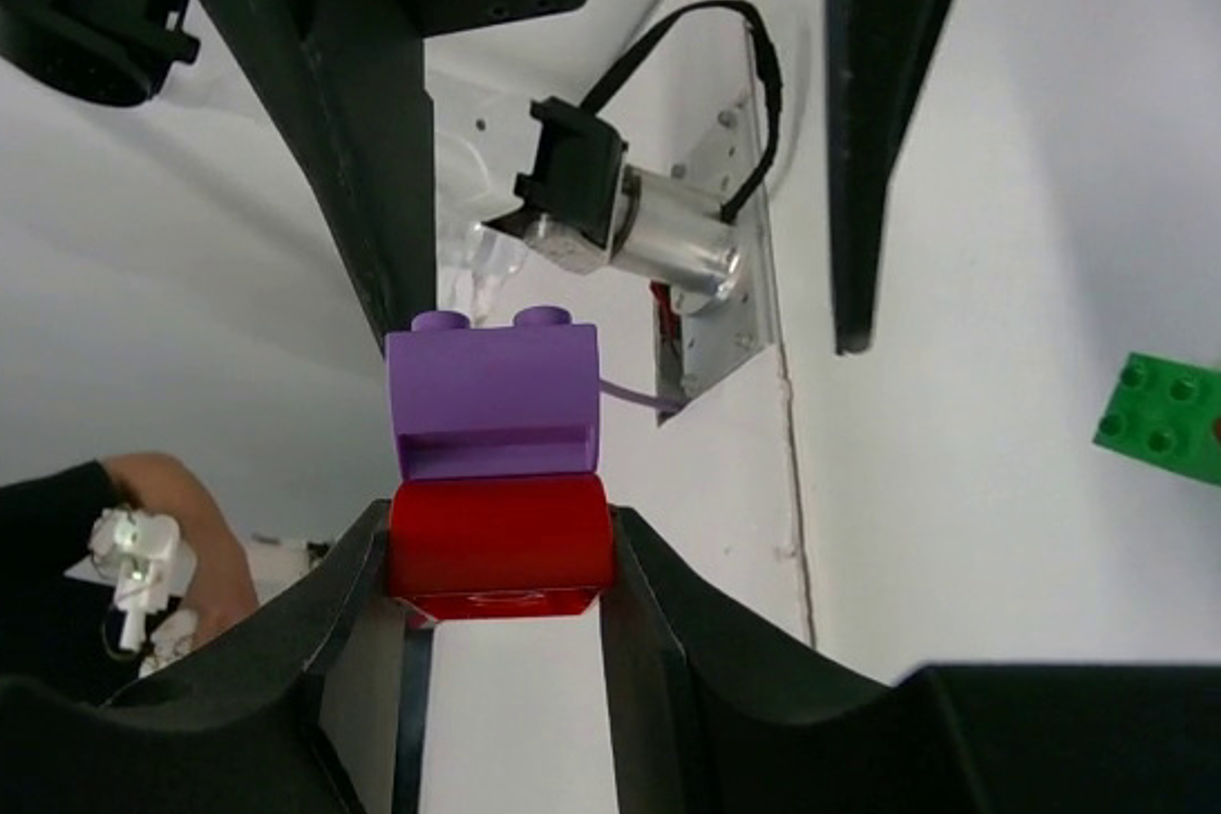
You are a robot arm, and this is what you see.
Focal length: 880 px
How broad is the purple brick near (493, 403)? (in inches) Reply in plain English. A grasp on the purple brick near (493, 403) requires a jaw opening of about 1.2 inches.
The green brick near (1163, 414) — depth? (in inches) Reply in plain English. Looking through the camera, the green brick near (1163, 414) is about 10.3 inches away.
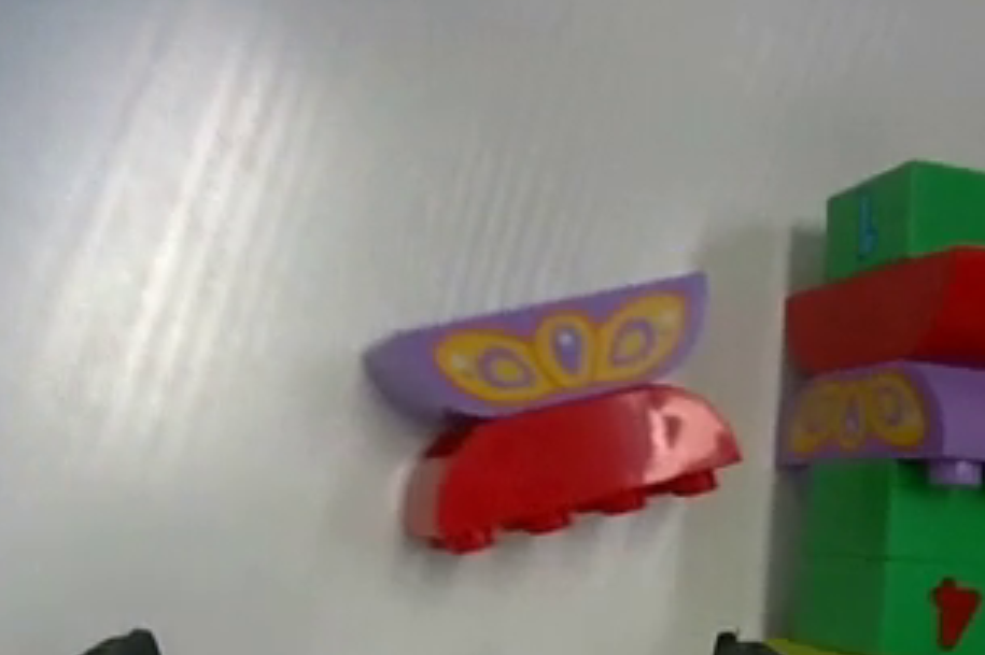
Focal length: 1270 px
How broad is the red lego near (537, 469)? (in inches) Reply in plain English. A grasp on the red lego near (537, 469) requires a jaw opening of about 0.8 inches.
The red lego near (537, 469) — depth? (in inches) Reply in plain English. Looking through the camera, the red lego near (537, 469) is about 9.4 inches away.
